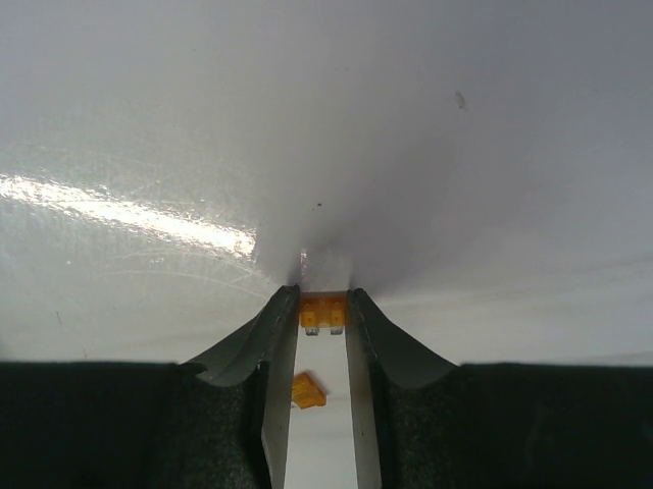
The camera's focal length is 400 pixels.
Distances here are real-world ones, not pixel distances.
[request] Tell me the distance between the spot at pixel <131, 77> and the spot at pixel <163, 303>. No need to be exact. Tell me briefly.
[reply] Straight line: 8 cm.
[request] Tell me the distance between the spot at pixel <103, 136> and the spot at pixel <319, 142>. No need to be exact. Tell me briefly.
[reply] Straight line: 6 cm.
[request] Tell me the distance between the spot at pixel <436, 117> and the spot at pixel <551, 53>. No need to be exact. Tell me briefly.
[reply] Straight line: 3 cm.
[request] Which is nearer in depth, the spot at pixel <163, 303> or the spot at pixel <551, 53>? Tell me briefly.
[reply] Closer: the spot at pixel <551, 53>
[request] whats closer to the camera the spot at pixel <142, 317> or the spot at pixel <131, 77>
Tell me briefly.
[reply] Looks like the spot at pixel <131, 77>.
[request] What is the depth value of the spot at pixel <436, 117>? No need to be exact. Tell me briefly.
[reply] Around 12 cm.
